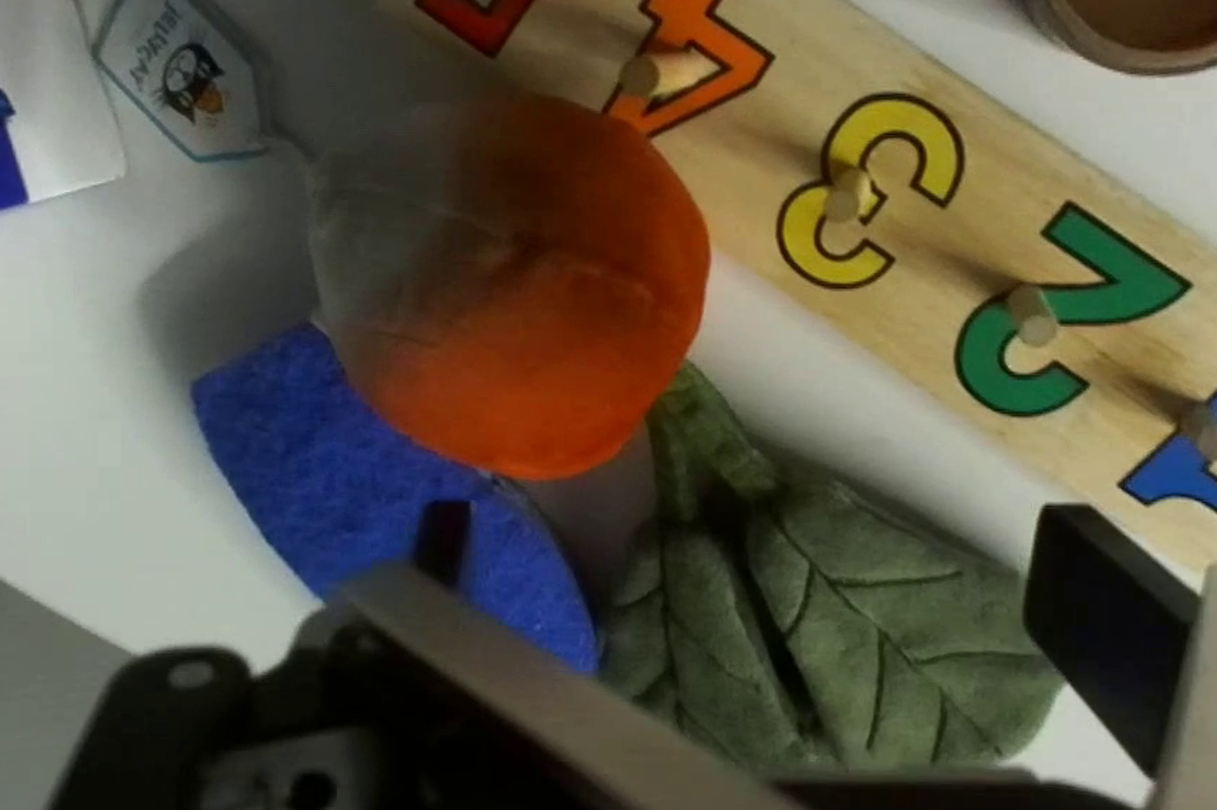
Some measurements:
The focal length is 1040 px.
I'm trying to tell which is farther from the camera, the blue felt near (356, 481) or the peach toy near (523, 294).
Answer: The blue felt.
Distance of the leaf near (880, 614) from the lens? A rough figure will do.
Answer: 23 centimeters.
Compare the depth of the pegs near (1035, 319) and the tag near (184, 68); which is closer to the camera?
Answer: The pegs.
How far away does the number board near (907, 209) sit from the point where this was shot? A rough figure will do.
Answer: 21 centimeters.
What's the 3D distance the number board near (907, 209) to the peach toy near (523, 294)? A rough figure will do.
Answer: 8 centimeters.
